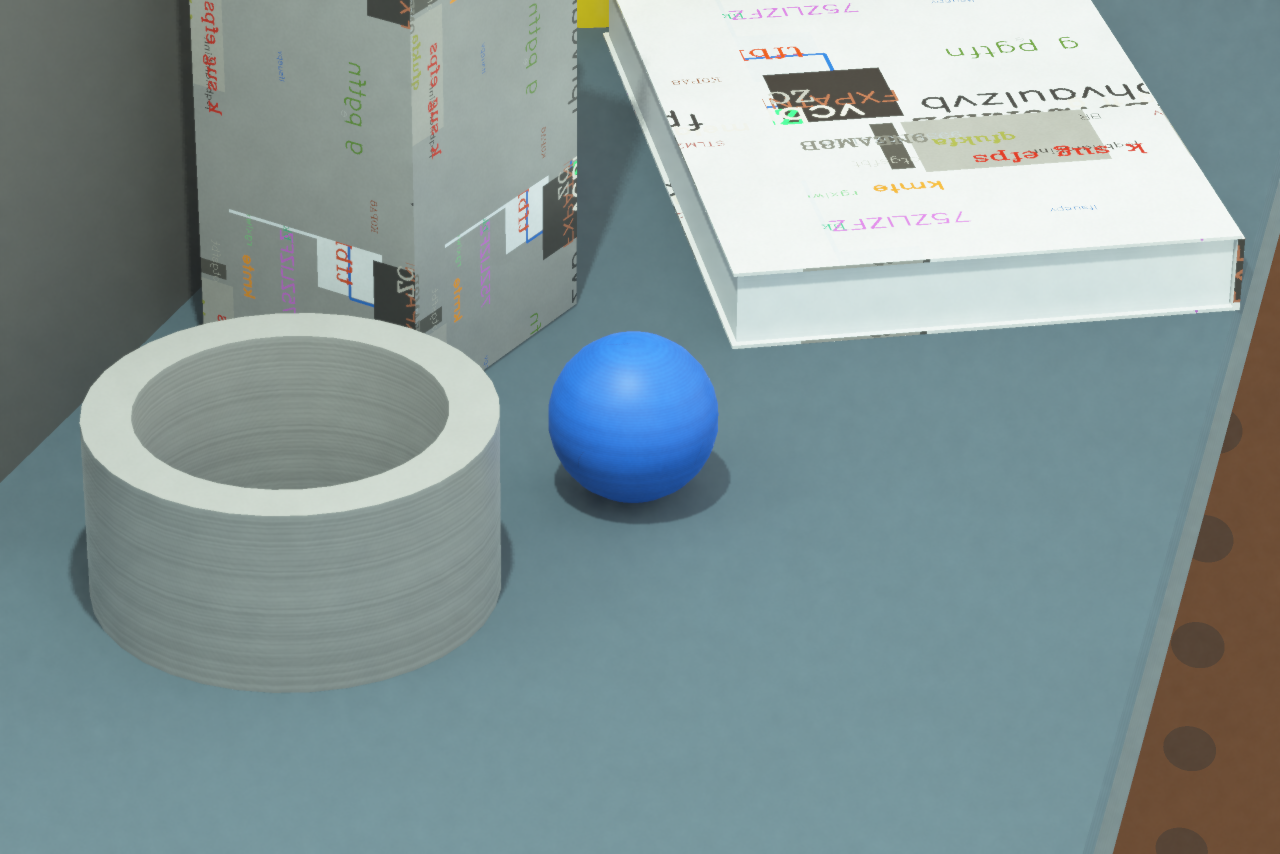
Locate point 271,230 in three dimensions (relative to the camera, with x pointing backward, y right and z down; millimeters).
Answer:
(-1190, -96, -51)

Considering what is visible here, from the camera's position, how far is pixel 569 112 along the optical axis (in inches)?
47.80

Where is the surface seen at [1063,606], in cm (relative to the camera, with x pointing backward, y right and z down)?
(-111.1, 10.3, 4.4)

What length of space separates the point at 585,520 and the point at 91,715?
14.6cm

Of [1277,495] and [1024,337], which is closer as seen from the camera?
[1024,337]

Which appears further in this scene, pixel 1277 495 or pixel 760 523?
pixel 1277 495

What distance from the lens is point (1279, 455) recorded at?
1852 millimetres

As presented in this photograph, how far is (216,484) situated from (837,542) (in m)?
0.17

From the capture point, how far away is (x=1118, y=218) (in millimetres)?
1244

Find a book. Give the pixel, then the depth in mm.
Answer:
(919, 167), 1271 mm

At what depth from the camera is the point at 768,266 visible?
1.22 meters

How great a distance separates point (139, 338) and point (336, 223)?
0.255ft

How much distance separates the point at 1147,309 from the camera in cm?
124.4

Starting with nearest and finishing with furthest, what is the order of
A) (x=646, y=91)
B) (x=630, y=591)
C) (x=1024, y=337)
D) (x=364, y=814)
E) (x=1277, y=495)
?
(x=364, y=814) < (x=630, y=591) < (x=1024, y=337) < (x=646, y=91) < (x=1277, y=495)

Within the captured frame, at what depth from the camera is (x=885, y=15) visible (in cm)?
136.1

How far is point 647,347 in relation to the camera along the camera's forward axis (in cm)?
113.5

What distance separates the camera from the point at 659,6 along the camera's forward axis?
4.479 ft

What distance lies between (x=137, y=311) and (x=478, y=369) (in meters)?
0.14
